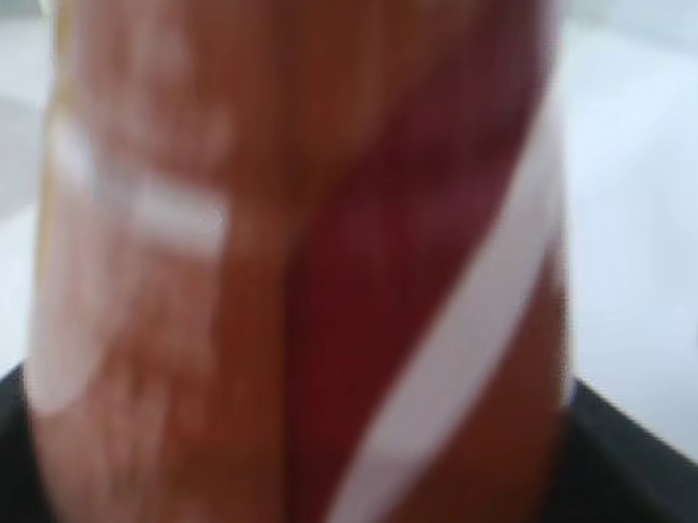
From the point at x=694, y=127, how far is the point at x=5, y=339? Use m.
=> Somewhere around 0.23 meters.
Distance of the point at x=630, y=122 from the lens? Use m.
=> Around 0.28 meters.
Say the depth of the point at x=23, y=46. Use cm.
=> Depth: 29 centimeters.
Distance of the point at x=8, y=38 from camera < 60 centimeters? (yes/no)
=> yes
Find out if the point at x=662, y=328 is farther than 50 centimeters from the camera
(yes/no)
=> no
